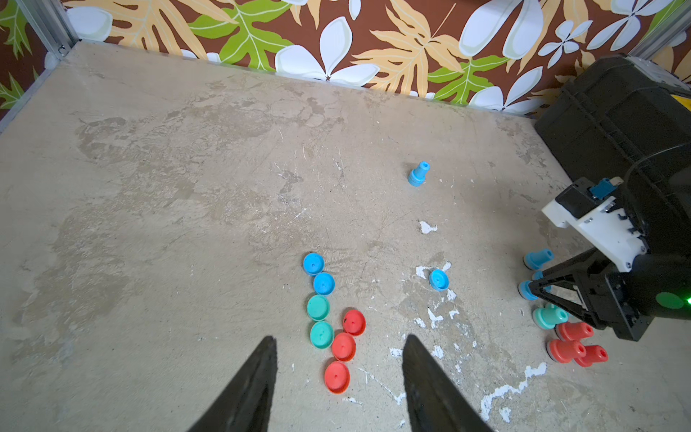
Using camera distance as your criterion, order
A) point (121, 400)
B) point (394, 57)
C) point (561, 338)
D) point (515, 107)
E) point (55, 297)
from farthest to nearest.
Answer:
point (515, 107) → point (394, 57) → point (561, 338) → point (55, 297) → point (121, 400)

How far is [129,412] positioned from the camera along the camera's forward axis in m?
0.20

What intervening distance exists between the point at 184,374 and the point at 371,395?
0.599 feet

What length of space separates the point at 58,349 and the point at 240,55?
0.50m

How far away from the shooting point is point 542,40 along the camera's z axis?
1.783 feet

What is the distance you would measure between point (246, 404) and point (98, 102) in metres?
0.48

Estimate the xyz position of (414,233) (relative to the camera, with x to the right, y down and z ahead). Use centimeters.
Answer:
(11.1, 3.0, 37.1)

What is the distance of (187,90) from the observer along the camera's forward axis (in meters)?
0.41

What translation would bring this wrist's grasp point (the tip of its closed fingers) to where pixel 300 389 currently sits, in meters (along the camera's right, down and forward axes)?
(-0.041, 0.114, 0.145)

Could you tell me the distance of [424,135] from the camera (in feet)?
1.66

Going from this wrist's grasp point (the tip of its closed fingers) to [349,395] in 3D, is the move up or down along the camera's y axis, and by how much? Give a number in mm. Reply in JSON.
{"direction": "down", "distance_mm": 125}

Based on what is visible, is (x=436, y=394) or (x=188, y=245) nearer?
(x=436, y=394)

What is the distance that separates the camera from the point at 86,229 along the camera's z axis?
266mm

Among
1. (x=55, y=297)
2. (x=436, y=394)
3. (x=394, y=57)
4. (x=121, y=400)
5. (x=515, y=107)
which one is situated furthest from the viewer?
(x=515, y=107)

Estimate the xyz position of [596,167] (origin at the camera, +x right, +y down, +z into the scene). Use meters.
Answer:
(0.529, -0.086, 0.502)

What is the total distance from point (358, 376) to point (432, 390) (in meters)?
0.22

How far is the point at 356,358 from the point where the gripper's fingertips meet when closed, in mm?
198

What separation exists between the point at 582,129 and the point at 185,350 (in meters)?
0.79

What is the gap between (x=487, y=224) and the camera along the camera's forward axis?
1.372 feet

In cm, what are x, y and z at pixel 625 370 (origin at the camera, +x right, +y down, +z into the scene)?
(39.6, 20.8, 33.8)

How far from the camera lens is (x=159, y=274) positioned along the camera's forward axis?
0.26 meters

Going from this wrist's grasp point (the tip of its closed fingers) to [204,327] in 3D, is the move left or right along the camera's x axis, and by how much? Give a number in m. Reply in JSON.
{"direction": "left", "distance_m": 0.140}

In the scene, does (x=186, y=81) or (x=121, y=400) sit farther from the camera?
(x=186, y=81)

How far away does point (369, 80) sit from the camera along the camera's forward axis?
0.57m

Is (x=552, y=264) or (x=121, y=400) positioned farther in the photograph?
(x=552, y=264)

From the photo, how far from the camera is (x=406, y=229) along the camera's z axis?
371mm

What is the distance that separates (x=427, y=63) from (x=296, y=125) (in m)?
0.35
